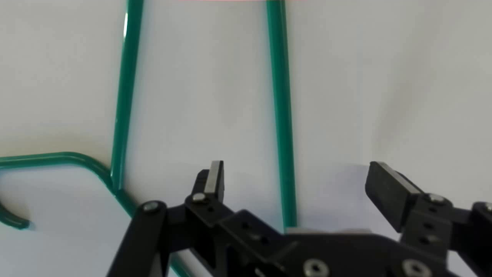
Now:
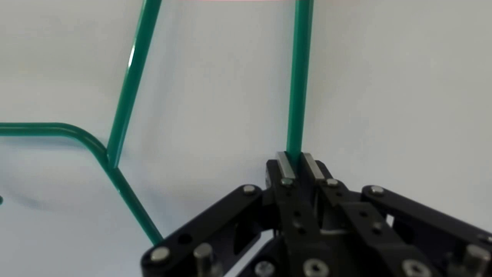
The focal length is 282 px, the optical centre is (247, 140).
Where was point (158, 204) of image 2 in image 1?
hidden
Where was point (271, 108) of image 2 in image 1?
[259, 149]
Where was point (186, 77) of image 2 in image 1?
[173, 118]
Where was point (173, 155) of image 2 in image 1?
[162, 192]
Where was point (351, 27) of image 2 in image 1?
[338, 72]
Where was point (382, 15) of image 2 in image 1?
[370, 59]
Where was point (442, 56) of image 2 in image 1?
[436, 100]
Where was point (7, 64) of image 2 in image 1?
[3, 104]
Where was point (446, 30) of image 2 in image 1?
[438, 74]
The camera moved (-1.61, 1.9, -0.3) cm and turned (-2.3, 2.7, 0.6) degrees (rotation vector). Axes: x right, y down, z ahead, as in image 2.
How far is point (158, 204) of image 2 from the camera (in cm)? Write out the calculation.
Match in image 1: hidden, so can't triangulate
Depth by eye ≈ 21.9 cm
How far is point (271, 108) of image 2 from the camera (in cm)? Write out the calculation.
Match in image 1: (259, 149)
Lens distortion: small
Corrected for the turn = (259, 149) rotated by (2.3, -2.7, -0.6) degrees = (246, 138)
Shift in y = 138 - 108 = 30 px
Pixels from centre = 138 - 140 = -2 px
Depth = (focal length * move down - pixels from centre * move ahead) / shift = (282 * 1.9 - (-2) * (-0.3)) / 30 = (535.8 - 0.6) / 30 = 535.2 / 30 = 17.8 cm
